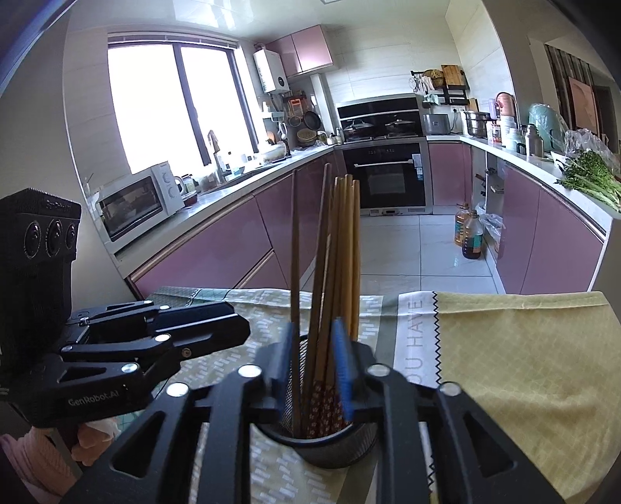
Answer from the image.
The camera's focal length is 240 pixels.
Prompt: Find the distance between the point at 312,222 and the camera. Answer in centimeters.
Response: Estimated at 172.1 cm.

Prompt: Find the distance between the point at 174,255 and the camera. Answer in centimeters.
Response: Estimated at 70.8 cm.

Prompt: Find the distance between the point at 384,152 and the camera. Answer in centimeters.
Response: Estimated at 193.2 cm.

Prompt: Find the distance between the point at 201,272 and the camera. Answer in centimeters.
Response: Estimated at 82.0 cm.

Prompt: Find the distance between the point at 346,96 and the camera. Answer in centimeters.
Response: Estimated at 214.6 cm.

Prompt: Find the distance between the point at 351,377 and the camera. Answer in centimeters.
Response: Estimated at 7.4 cm.

